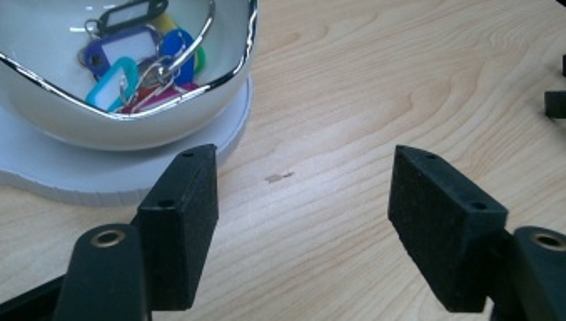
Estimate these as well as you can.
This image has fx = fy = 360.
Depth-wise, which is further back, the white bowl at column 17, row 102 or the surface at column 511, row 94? the surface at column 511, row 94
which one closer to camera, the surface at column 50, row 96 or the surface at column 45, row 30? the surface at column 50, row 96
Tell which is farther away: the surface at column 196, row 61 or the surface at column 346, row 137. the surface at column 346, row 137
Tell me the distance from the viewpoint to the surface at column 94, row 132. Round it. 0.15 m
